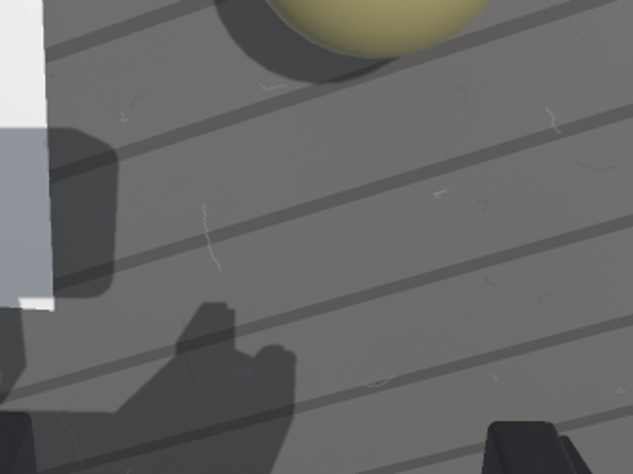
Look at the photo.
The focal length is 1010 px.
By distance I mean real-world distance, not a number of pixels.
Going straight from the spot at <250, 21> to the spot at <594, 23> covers 2.4 in.
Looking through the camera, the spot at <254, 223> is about 7.9 in away.
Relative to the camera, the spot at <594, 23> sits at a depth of 7.4 in.
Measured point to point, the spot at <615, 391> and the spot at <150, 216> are 4.1 in apart.
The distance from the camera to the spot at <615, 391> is 8.6 in.
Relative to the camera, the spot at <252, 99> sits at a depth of 7.5 in.
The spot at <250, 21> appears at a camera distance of 7.3 in.
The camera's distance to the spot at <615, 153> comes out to 7.7 in.
